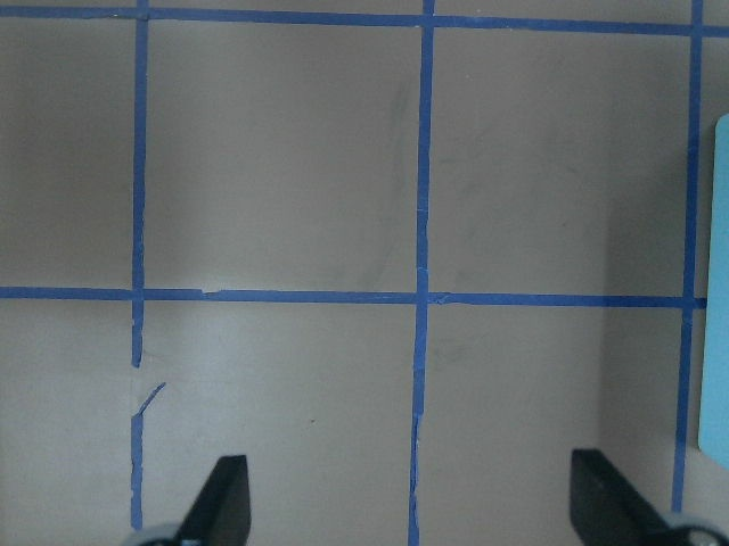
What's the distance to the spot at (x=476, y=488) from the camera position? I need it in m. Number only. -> 0.473
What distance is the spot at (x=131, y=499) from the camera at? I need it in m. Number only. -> 0.466
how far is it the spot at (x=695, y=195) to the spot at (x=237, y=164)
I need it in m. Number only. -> 0.404
